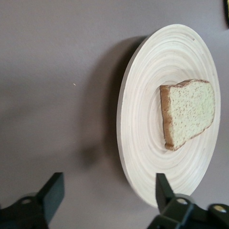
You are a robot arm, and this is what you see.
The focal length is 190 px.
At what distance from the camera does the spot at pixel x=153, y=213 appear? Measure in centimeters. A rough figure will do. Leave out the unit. 35
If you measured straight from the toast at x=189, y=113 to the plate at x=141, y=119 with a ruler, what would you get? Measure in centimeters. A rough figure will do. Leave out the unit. 11
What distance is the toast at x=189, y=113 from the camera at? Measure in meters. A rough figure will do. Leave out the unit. 0.34
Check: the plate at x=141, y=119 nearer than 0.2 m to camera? No.
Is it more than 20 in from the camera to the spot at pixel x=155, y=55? No.
